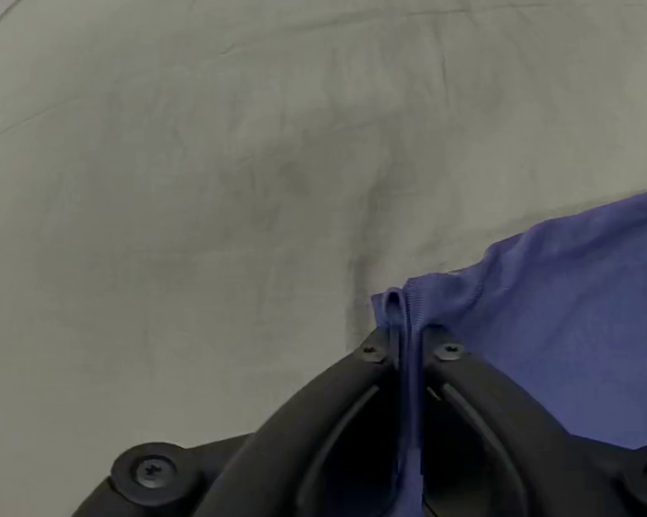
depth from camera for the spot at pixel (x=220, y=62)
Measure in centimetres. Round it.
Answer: It's roughly 24cm from the lens.
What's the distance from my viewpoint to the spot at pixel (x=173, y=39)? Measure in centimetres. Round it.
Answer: The depth is 25cm.
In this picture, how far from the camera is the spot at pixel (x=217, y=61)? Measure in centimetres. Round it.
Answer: Roughly 24cm from the viewpoint.
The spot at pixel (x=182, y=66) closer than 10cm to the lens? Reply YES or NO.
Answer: NO
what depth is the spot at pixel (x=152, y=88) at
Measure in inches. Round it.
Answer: I'd estimate 10in.
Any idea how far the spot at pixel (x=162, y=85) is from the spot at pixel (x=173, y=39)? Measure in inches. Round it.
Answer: I get 2in.
